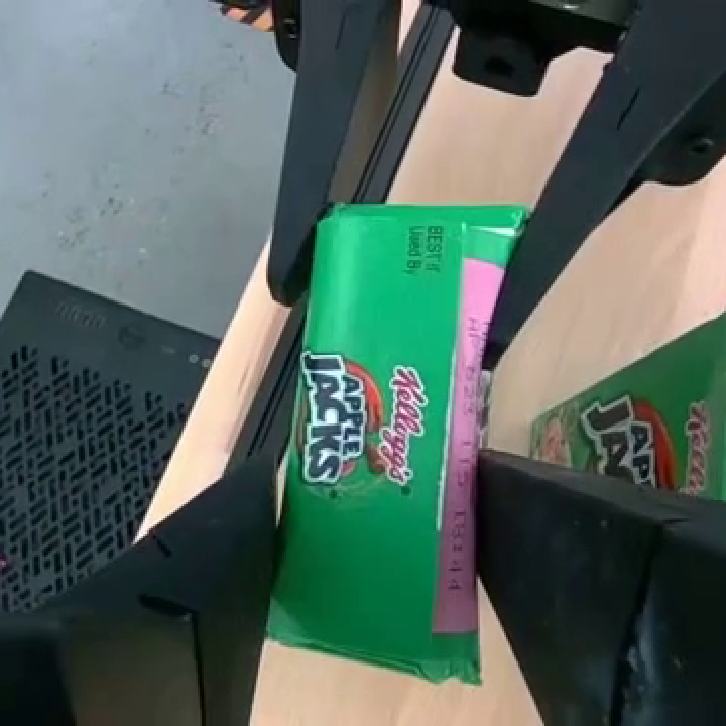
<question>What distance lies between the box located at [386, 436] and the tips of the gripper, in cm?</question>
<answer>1.6 centimetres, roughly.</answer>
